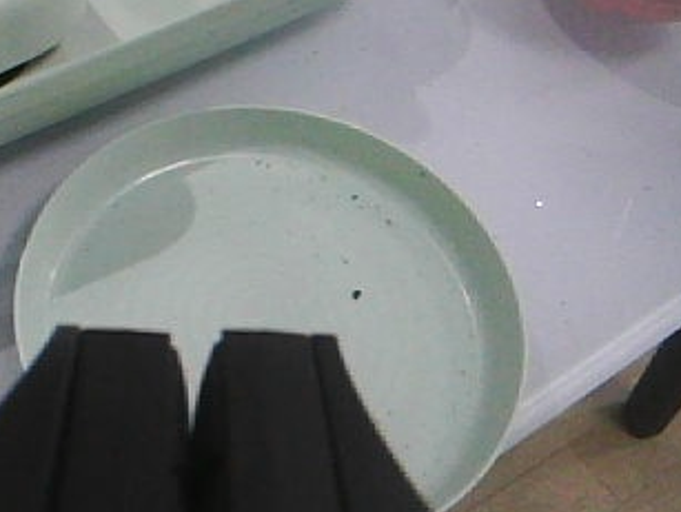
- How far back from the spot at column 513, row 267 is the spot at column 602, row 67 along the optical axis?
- 77 mm
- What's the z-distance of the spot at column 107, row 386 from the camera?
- 103 mm
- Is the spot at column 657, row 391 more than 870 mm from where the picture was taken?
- yep
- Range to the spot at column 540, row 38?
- 533 mm
